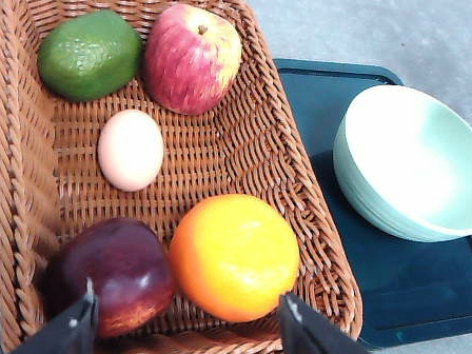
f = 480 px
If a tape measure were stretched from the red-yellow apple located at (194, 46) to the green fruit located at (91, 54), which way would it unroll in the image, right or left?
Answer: left
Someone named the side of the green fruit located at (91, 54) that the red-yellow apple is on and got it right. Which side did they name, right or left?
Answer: right
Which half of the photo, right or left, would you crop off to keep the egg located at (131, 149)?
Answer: right
